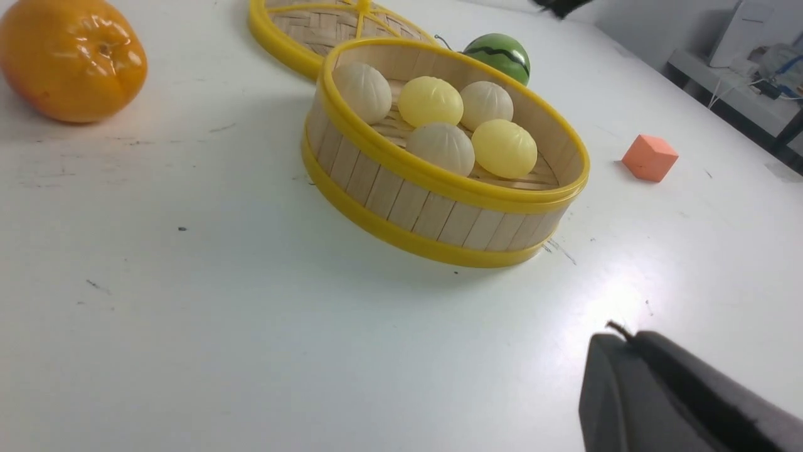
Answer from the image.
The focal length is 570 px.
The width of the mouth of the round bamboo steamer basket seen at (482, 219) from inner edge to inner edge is 210 mm.
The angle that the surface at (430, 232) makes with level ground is 89°.
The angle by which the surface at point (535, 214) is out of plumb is 0°.
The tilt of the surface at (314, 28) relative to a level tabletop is 14°.
